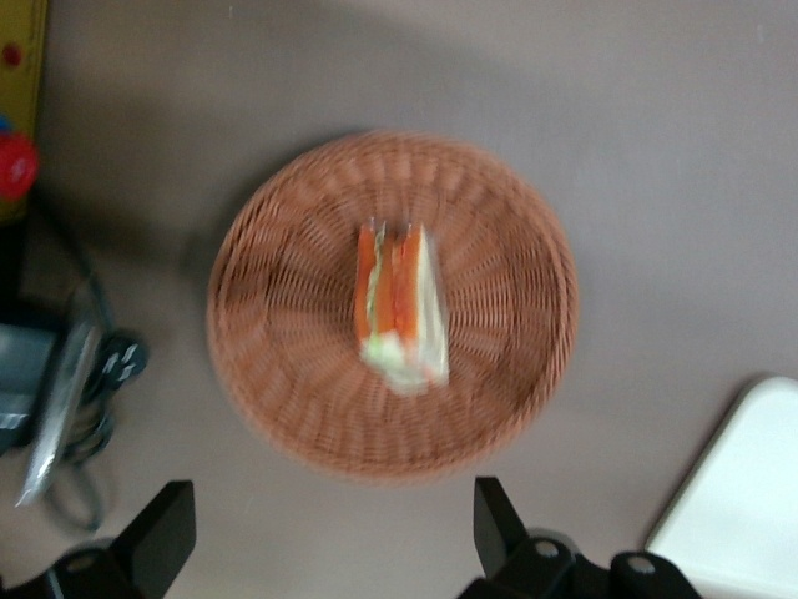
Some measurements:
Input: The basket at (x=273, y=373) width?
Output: 29.0 cm wide.
